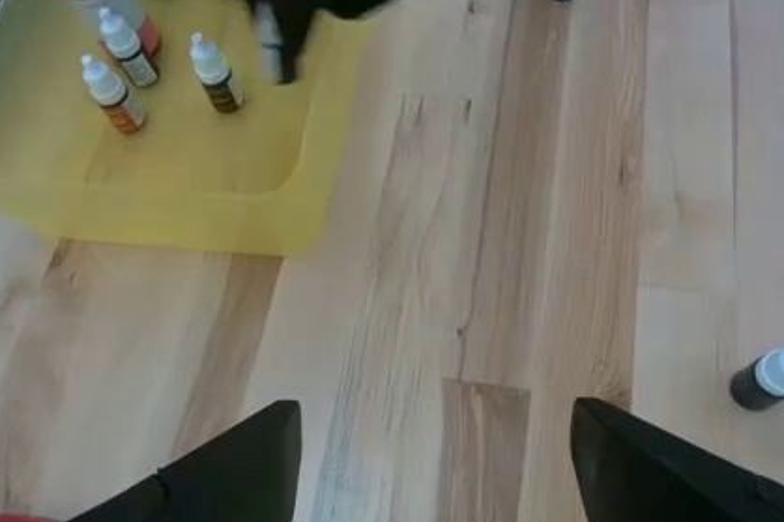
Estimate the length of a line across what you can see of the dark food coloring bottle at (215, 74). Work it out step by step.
Actual span ≈ 4.6 cm
Edges: (194, 34), (235, 111)
Span in pixels = sqrt((235 - 194)^2 + (111 - 34)^2) = 87 px
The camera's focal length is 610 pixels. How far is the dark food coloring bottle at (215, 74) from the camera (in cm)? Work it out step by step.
Depth = focal length * actual span / span in pixels = 610 * 4.6 / 87 = 32.3 cm
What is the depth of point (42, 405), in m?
0.30
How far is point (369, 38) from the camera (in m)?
0.36
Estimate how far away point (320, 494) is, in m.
0.27
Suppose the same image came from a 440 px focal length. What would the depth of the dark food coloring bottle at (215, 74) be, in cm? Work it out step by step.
Depth = focal length * actual span / span in pixels = 440 * 4.6 / 87 = 23.3 cm
